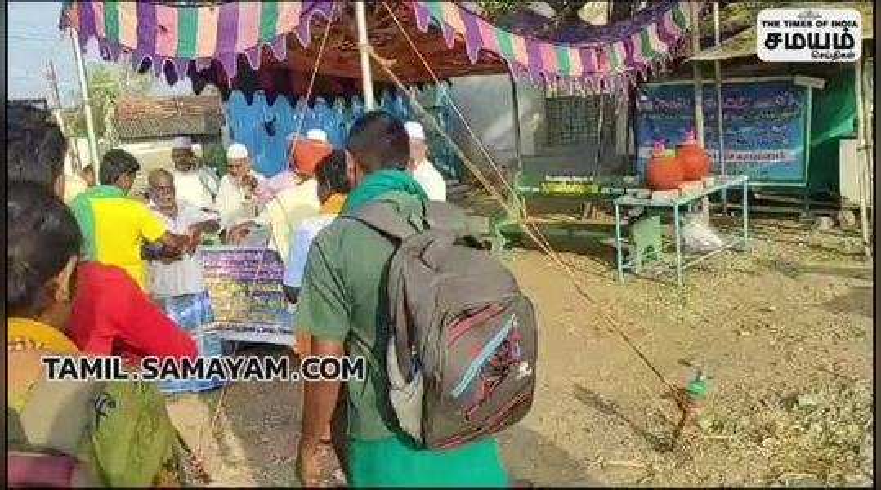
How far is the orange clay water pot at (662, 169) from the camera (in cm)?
585.5
